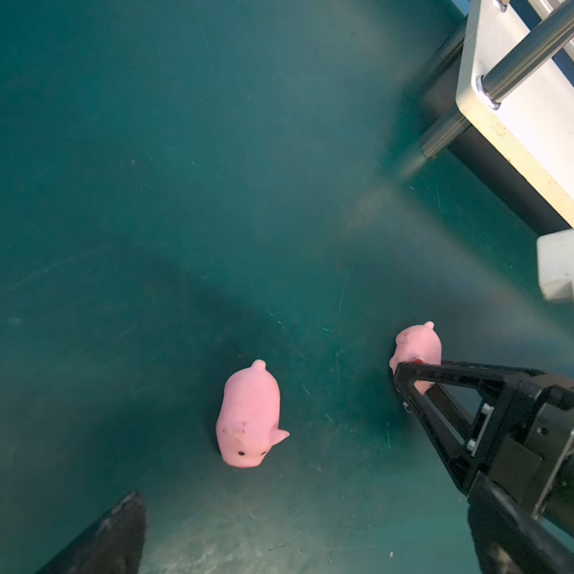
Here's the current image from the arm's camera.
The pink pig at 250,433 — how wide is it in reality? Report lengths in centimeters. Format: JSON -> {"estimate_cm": 3.0}
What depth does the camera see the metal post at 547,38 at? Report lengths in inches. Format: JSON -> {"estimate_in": 8.8}
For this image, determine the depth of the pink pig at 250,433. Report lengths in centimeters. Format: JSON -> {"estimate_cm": 15.2}
